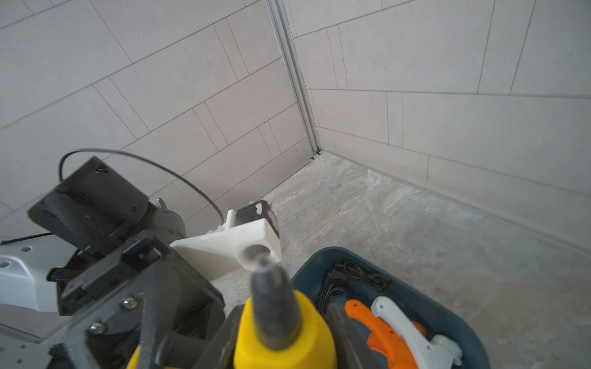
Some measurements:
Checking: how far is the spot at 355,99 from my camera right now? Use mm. 503 millimetres
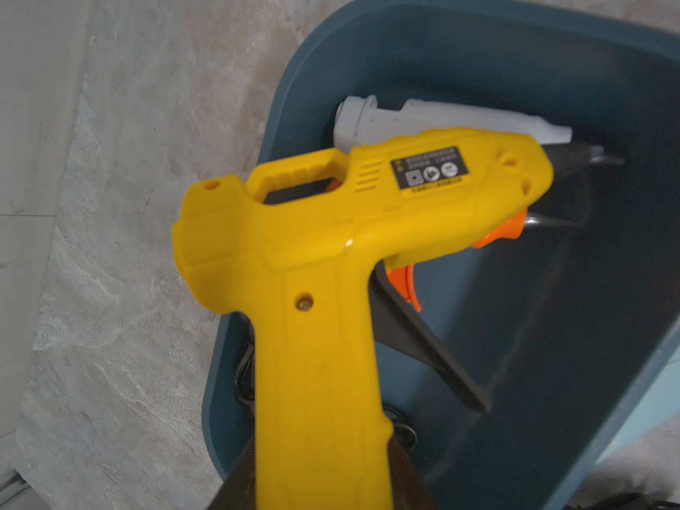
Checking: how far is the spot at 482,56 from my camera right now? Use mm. 119 millimetres
